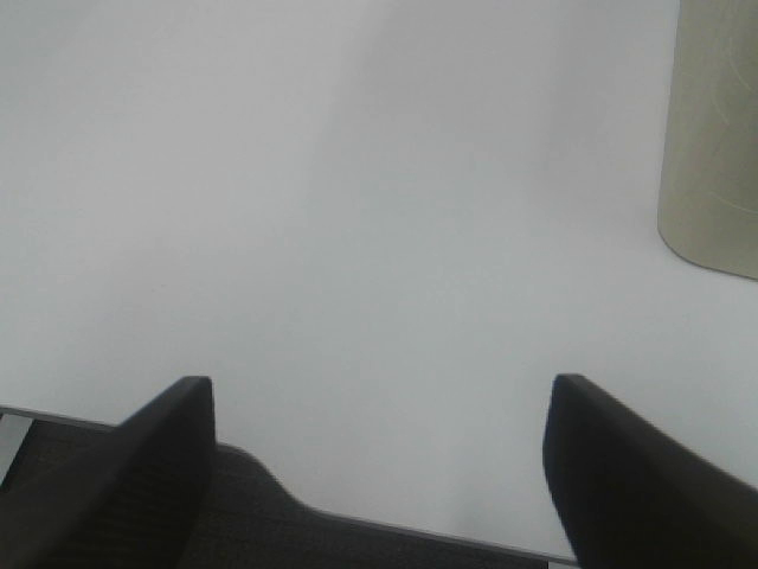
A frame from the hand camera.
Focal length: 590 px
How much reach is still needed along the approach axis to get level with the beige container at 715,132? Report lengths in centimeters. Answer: 22.3 centimeters
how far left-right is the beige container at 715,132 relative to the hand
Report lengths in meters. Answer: 0.187 meters right
